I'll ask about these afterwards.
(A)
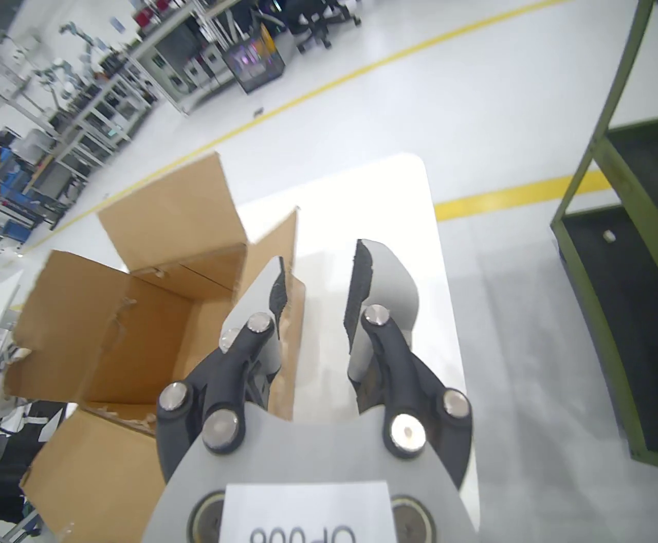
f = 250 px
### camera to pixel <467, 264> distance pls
917 millimetres

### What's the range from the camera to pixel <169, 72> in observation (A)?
2872 millimetres

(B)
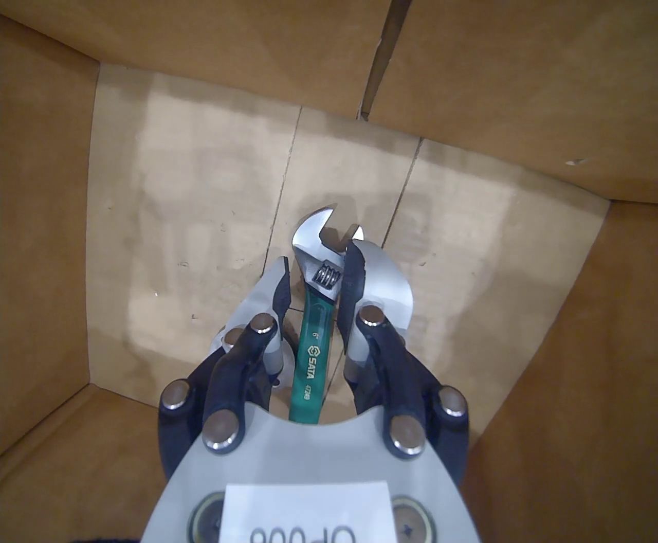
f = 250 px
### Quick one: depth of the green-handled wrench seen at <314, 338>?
125 millimetres

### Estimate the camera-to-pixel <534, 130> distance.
76 millimetres

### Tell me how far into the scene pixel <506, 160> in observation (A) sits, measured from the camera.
1017 millimetres

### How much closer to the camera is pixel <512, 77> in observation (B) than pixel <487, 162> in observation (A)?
997 millimetres

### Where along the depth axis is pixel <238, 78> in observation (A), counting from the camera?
2495 millimetres

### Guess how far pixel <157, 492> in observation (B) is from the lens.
132 millimetres

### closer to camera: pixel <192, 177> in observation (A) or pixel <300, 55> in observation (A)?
Pixel <192, 177> in observation (A)

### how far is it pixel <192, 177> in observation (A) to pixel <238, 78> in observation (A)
2904 millimetres

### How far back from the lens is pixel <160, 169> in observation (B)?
135 millimetres

